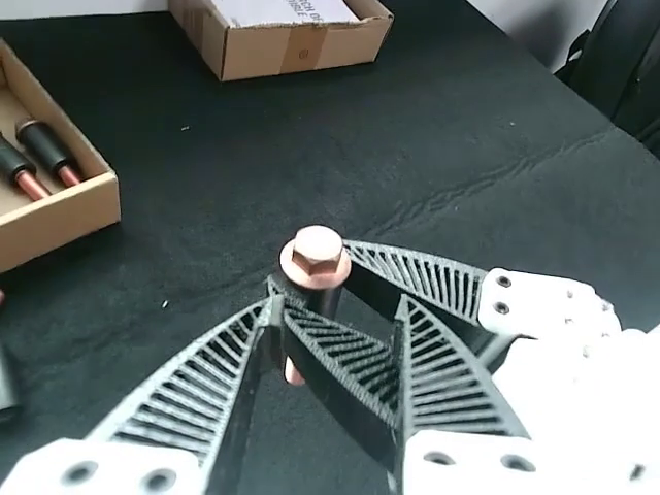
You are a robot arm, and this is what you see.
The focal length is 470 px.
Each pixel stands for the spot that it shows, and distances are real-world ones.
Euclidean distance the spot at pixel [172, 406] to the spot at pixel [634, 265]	18.2 inches
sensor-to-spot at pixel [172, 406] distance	3.6 inches
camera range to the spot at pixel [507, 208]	16.8 inches
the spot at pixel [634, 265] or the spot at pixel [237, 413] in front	the spot at pixel [237, 413]
